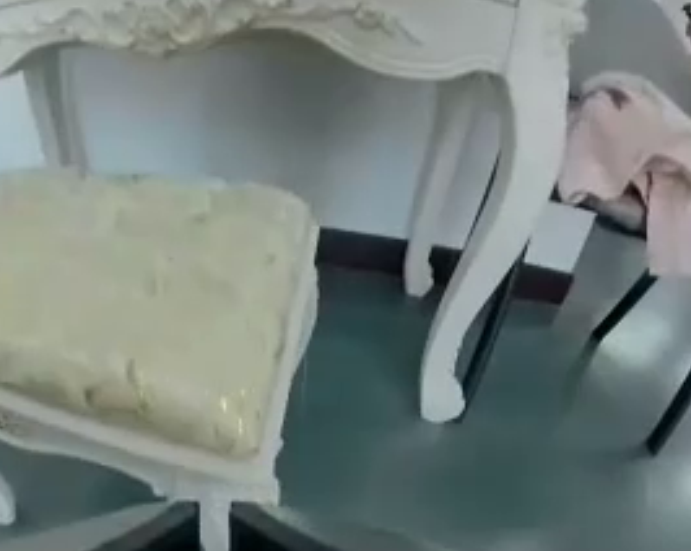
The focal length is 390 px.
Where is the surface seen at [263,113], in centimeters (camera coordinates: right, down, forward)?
(-17.0, -37.4, 86.1)

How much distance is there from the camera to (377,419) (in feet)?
2.29

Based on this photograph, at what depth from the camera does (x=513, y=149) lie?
477 mm

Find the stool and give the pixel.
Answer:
(92,294)

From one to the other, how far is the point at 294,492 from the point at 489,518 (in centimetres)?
32.0

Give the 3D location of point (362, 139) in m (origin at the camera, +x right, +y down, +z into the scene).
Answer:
(0.046, -0.306, 0.897)

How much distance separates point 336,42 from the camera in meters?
0.41

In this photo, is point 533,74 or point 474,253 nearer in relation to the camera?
point 533,74

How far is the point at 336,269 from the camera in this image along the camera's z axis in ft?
3.36

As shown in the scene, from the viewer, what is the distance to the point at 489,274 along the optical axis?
568 mm

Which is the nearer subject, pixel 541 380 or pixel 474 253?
pixel 474 253

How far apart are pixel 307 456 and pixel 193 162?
733 millimetres

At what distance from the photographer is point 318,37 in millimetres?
410

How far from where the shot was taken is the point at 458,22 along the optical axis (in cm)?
39.2

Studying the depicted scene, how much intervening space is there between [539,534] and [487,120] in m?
0.74

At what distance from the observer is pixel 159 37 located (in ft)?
1.31

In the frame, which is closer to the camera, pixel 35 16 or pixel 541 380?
pixel 35 16

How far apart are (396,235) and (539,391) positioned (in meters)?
0.48
